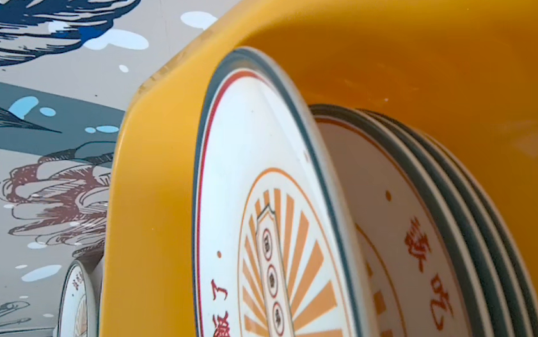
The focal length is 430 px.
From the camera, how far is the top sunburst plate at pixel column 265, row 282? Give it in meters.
0.175 m.
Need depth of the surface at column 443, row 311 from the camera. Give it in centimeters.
9.0 cm.
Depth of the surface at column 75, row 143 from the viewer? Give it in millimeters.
430 mm.
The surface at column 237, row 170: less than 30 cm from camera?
Yes.
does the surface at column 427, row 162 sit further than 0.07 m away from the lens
Yes.
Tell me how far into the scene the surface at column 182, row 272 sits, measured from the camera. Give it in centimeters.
26.7 cm.
